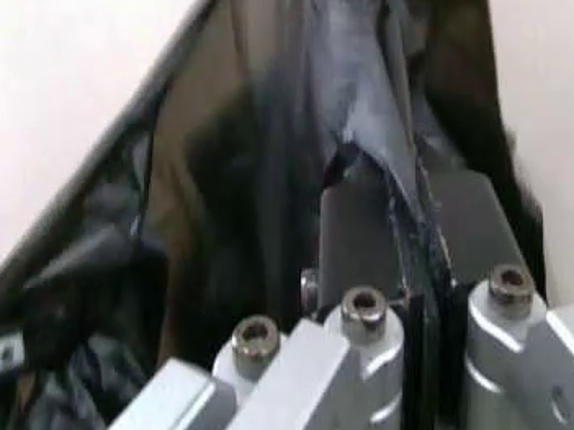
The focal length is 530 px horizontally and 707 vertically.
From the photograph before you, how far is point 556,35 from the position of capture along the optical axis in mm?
291

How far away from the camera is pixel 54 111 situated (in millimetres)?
520

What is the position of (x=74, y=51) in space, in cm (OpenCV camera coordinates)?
(-19.3, -11.3, 49.3)

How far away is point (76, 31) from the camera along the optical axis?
0.488 metres

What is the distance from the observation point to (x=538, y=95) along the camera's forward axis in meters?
0.302

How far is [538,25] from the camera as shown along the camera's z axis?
295 mm

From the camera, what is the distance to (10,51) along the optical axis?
0.537m

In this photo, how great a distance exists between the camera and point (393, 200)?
0.383ft

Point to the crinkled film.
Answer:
(272,90)

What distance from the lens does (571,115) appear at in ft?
0.966

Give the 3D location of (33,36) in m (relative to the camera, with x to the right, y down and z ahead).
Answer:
(-0.241, -0.128, 0.517)
